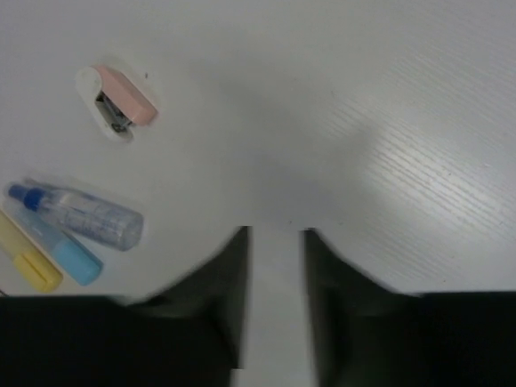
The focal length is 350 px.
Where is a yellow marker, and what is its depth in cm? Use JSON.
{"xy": [29, 262], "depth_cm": 33.6}
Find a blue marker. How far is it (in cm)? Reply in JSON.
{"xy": [67, 251], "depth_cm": 32.3}
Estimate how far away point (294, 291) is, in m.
0.294
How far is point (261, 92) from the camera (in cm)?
28.2
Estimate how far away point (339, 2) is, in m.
0.262
